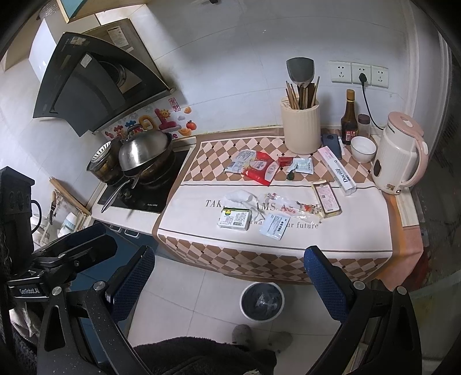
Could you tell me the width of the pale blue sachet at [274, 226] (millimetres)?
For the pale blue sachet at [274, 226], the width is 72 millimetres.
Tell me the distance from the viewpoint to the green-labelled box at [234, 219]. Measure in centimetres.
The camera is separated from the green-labelled box at [234, 219] by 60.1 centimetres.
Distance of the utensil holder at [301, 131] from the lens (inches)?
The z-distance from the camera to the utensil holder at [301, 131] is 23.6 inches.
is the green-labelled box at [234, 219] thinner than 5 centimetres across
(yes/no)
no
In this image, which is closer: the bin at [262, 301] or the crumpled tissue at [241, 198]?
Of the crumpled tissue at [241, 198] and the bin at [262, 301], the one nearer the lens is the crumpled tissue.
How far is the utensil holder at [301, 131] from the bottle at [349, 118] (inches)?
The straight-line distance between the utensil holder at [301, 131] and the bottle at [349, 118] is 9.0 inches.
